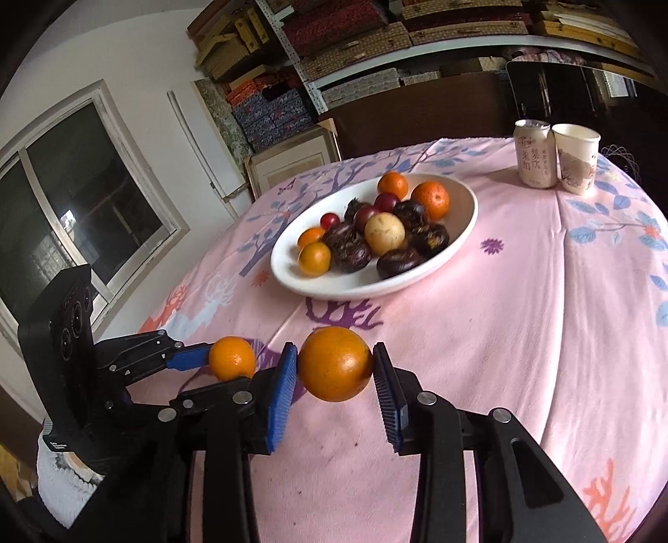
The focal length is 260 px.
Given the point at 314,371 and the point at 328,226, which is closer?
the point at 314,371

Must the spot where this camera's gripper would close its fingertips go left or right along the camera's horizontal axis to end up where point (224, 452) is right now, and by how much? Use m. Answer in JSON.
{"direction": "left", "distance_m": 0.029}

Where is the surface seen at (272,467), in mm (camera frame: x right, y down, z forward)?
(-48, 137, 154)

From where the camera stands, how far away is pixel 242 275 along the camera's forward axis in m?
0.40

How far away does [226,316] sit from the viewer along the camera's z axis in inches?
13.03

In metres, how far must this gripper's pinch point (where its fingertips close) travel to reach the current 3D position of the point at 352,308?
0.12

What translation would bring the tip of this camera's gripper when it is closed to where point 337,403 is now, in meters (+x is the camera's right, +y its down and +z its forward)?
(0.000, 0.053, 0.051)

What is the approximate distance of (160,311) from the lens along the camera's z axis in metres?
0.42

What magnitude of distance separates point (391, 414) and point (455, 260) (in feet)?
0.65

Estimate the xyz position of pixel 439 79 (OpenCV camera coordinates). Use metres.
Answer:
(0.430, -0.848, 0.745)

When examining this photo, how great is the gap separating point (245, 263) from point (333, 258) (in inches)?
8.36

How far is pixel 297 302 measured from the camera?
28.8 centimetres

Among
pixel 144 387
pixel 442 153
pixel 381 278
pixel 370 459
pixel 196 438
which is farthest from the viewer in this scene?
pixel 442 153

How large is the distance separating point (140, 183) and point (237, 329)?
1.33m

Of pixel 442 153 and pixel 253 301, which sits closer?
pixel 253 301

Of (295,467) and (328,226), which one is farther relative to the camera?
(328,226)

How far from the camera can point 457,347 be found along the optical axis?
0.17 metres

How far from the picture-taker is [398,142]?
1027 millimetres

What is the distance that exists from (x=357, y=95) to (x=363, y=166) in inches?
31.34

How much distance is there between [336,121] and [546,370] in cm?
130.1

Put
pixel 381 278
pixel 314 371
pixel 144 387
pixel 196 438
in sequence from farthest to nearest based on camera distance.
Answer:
1. pixel 144 387
2. pixel 381 278
3. pixel 314 371
4. pixel 196 438

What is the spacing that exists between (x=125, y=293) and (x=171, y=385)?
3.612 ft

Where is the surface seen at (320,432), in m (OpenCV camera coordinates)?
(-0.011, 0.108, 0.166)

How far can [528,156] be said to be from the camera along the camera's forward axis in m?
0.24

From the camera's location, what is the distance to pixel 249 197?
1.55m

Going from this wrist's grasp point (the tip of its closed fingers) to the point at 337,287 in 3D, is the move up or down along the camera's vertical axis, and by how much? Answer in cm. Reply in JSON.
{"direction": "up", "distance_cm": 3.3}

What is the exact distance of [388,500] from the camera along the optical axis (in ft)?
0.36
